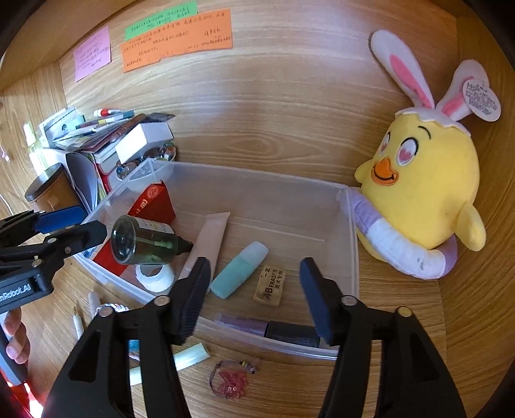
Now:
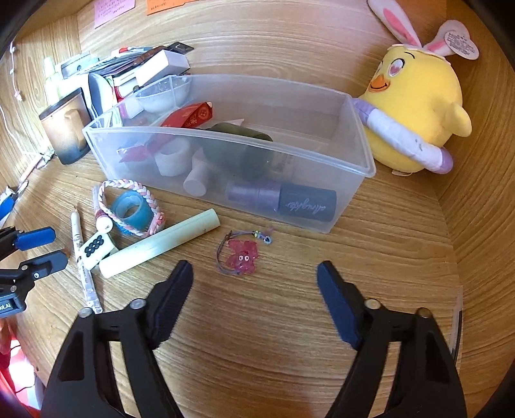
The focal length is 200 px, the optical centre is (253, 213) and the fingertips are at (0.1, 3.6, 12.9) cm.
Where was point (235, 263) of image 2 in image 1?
[225, 391]
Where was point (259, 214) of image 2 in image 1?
[246, 341]
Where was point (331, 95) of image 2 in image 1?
[326, 188]
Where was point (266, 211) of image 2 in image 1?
[253, 338]
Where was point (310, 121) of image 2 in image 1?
[303, 213]
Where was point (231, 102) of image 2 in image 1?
[216, 195]
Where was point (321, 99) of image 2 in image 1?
[315, 193]
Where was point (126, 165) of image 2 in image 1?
[113, 278]
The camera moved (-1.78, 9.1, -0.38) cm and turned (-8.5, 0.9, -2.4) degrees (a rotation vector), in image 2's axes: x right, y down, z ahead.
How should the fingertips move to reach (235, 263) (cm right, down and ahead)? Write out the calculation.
In image 1: (225, 391)
Lens distortion: too large to triangulate
Depth by eye ≈ 13.7 cm
Right of the camera = (x − centre x) × depth / focal length = (235 − 253) × 13.7 / 200 = -1.2 cm
Down from the camera = (y − centre y) × depth / focal length = (263 − 213) × 13.7 / 200 = 3.4 cm
From the fingertips = (right, down, depth) − fingertips = (-1.2, 3.4, 13.7) − (0.1, 3.6, 12.9) = (-1.3, -0.2, 0.8) cm
Would closing now pinch that exact spot? maybe
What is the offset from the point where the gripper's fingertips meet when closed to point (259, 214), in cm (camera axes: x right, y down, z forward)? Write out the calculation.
In image 1: (246, 341)
Lens distortion: too large to triangulate
Depth by eye ≈ 16.6 cm
Right of the camera = (x − centre x) × depth / focal length = (259 − 253) × 16.6 / 200 = 0.5 cm
Down from the camera = (y − centre y) × depth / focal length = (214 − 213) × 16.6 / 200 = 0.1 cm
From the fingertips = (right, down, depth) − fingertips = (0.5, 0.1, 16.6) − (0.1, 3.6, 12.9) = (0.4, -3.5, 3.7) cm
Would closing now pinch that exact spot? no
